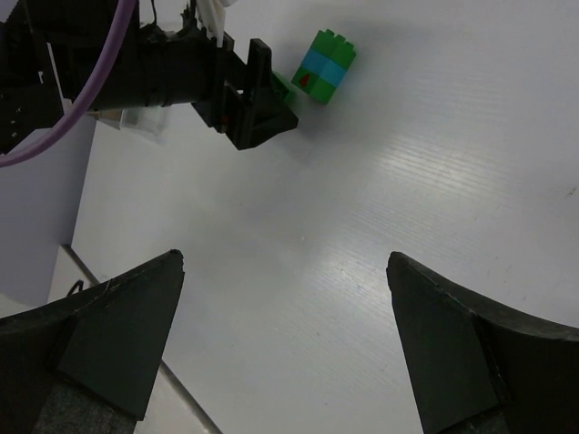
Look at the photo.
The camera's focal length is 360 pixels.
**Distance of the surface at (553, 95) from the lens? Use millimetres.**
Roughly 248 mm

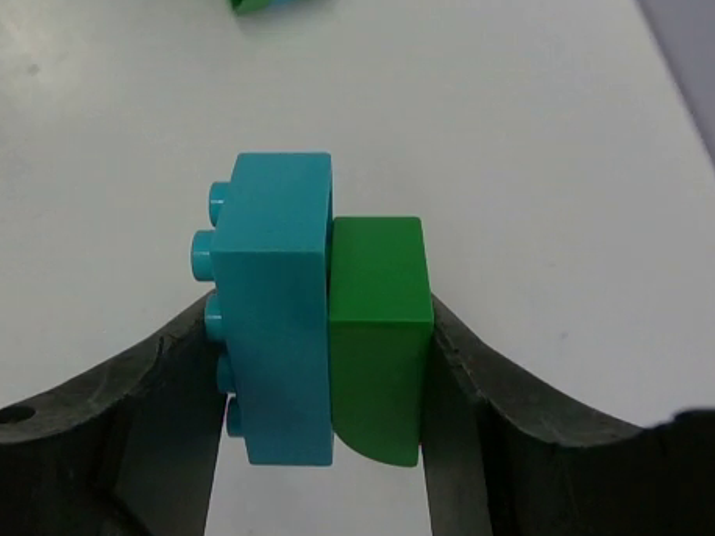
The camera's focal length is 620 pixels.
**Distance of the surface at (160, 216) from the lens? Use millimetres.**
Roughly 322 mm

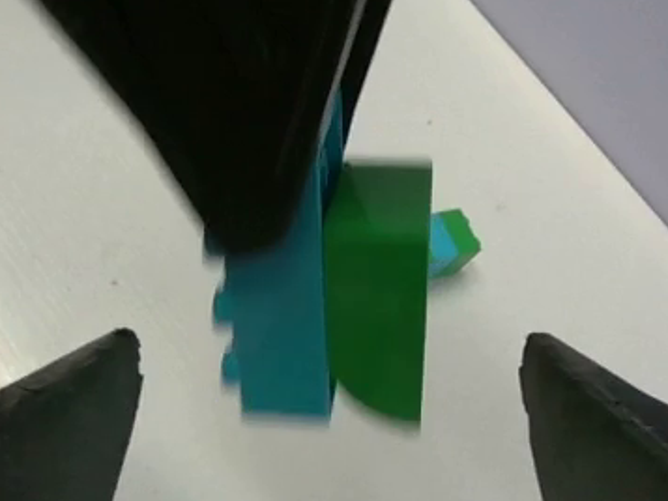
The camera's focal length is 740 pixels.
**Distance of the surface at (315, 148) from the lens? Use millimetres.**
Roughly 117 mm

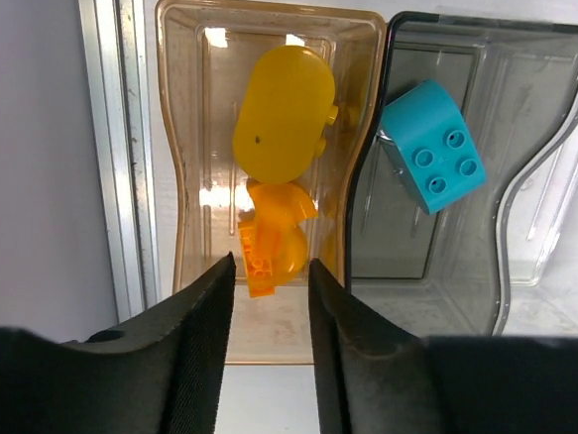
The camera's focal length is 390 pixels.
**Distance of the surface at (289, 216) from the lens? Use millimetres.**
Roughly 210 mm

